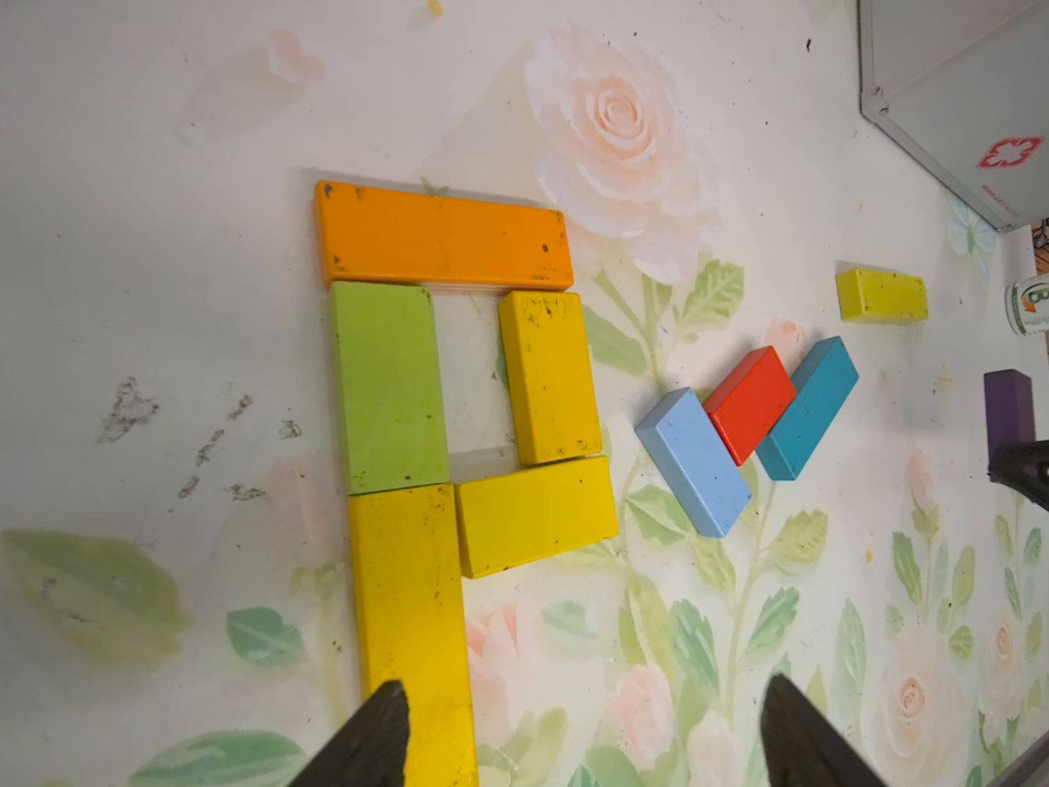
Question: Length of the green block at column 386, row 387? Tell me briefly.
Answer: 0.060 m end to end.

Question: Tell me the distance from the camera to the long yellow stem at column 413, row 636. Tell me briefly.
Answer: About 0.149 m from the camera.

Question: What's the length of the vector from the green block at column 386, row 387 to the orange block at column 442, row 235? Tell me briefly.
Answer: Somewhere around 0.053 m.

